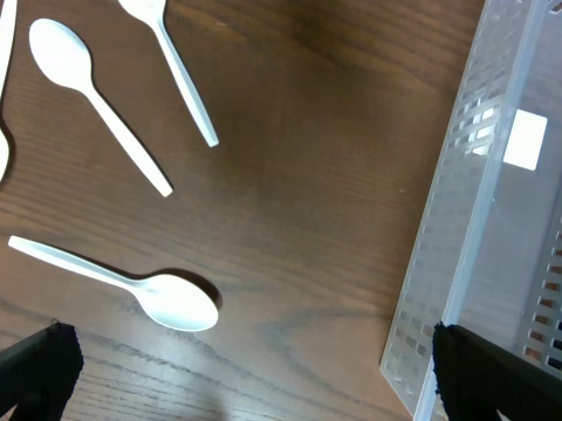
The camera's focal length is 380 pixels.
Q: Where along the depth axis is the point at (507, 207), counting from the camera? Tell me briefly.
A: 32.1 cm from the camera.
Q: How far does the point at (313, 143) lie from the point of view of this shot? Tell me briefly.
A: It's about 30.3 cm away.
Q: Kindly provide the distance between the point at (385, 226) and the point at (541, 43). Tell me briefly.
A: ~19.9 cm
